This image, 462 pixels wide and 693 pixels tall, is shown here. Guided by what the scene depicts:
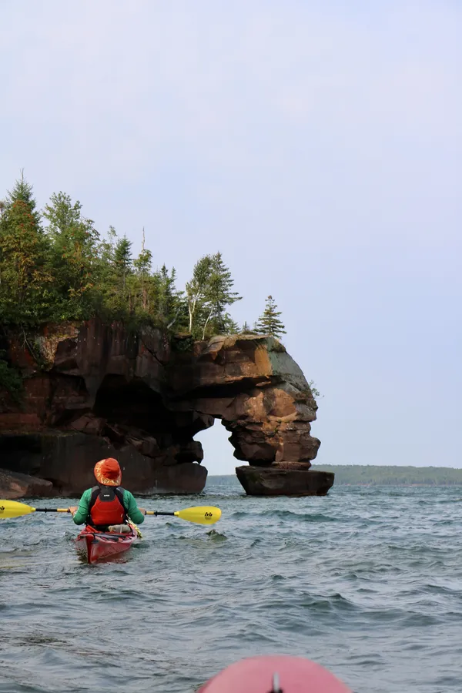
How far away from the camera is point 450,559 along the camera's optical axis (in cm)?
1138

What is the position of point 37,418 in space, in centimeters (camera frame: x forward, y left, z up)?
(3769, 976, -363)

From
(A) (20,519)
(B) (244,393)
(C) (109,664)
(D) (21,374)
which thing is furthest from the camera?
(B) (244,393)

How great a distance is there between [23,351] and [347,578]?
101 feet

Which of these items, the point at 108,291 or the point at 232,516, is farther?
the point at 108,291

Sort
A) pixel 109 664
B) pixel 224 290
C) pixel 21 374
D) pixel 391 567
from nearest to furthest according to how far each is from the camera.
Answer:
1. pixel 109 664
2. pixel 391 567
3. pixel 21 374
4. pixel 224 290

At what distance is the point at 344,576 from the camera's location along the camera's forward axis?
9742 millimetres

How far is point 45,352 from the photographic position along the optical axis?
37.8 metres

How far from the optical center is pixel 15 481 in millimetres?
31078

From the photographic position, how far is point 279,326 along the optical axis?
206 feet

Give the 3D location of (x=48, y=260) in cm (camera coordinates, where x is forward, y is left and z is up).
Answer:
(4175, 1016, 479)

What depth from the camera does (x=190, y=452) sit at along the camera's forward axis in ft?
158

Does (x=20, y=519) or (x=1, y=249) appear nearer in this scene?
(x=20, y=519)

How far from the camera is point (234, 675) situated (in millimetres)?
2523

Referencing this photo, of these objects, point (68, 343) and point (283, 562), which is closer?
point (283, 562)

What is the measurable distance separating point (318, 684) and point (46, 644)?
4.00 metres

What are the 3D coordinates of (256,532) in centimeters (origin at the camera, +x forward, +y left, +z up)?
(1608, -54, -400)

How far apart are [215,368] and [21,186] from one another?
19.3 metres

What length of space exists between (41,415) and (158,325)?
29.4 feet

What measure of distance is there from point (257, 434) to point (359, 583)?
113 ft

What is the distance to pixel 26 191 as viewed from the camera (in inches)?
2015

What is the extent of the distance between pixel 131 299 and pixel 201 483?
14.4 meters

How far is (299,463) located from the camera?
42.9m
